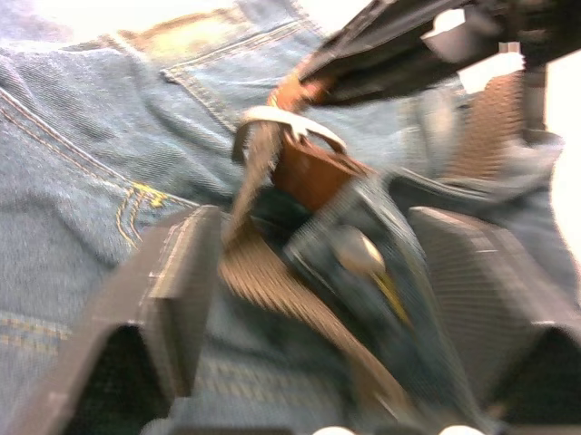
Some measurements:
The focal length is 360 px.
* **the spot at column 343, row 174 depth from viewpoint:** 14.5 centimeters
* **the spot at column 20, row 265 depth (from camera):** 16.0 centimeters
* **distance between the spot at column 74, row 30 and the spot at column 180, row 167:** 16.0 centimeters
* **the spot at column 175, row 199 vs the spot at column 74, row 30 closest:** the spot at column 175, row 199
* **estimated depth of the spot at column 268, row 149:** 15.2 centimeters
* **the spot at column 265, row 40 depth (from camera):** 31.3 centimeters
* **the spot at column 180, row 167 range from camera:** 20.6 centimeters
